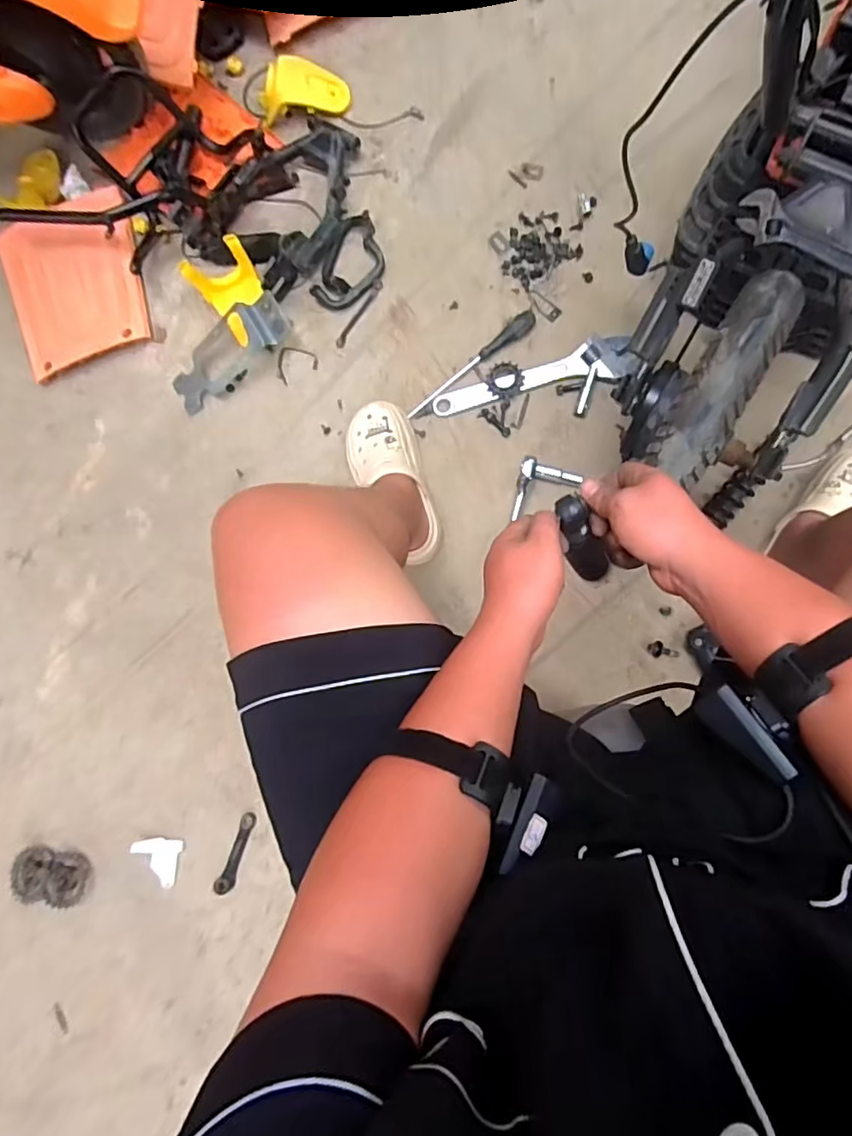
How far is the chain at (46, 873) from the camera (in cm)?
94.7
